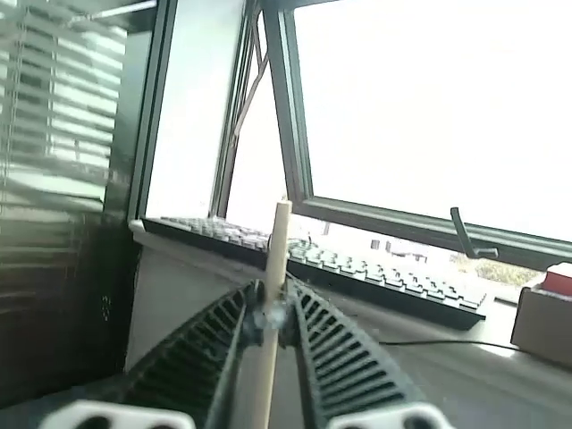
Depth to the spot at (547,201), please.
Its depth is about 61.5 cm.
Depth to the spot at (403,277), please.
Its depth is about 41.3 cm.
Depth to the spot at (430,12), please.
Its depth is about 60.3 cm.
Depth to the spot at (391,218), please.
Its depth is about 77.4 cm.
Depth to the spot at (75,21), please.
Its depth is about 54.8 cm.
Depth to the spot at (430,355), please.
Its depth is about 34.1 cm.
